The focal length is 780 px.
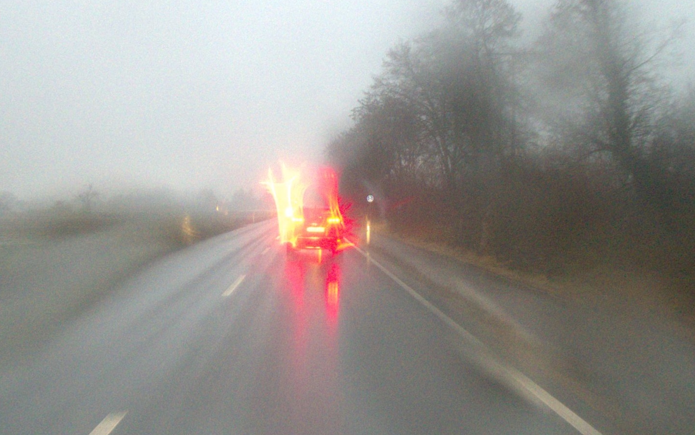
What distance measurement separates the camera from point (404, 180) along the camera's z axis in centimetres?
4253

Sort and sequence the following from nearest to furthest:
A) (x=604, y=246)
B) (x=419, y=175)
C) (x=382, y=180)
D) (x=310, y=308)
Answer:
(x=604, y=246) < (x=310, y=308) < (x=419, y=175) < (x=382, y=180)

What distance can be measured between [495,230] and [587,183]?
7.56m

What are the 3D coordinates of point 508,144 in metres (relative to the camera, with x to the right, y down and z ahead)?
(9.50, -4.14, 46.56)

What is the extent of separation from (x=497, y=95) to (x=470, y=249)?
15878mm

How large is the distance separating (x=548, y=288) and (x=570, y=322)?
18.2 ft

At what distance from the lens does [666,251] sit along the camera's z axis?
14.5 meters

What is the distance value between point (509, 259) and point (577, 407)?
19024 millimetres

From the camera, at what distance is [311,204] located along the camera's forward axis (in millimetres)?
22975

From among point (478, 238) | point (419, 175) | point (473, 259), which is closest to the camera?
point (473, 259)

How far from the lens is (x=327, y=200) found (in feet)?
76.0

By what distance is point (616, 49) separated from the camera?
31.8m

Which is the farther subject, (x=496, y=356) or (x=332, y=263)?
(x=332, y=263)

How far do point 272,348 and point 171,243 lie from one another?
2522 cm

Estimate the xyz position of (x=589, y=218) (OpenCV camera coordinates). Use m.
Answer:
(7.17, 0.04, 23.47)

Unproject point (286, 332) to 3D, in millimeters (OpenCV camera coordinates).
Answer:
(-755, 1347, 9664)

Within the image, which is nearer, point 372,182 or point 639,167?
point 639,167

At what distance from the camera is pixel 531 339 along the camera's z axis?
33.6 feet

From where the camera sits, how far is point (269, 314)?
36.9 ft

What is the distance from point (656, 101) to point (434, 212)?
43.7ft

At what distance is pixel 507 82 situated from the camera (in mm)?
45051

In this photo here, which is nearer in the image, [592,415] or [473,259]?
[592,415]

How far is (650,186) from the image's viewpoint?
32.5 m
